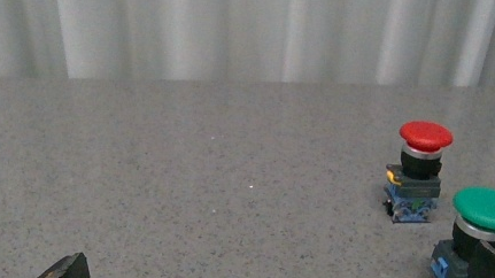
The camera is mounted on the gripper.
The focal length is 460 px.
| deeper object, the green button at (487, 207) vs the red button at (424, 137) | The red button. |
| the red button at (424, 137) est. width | 37 millimetres. |
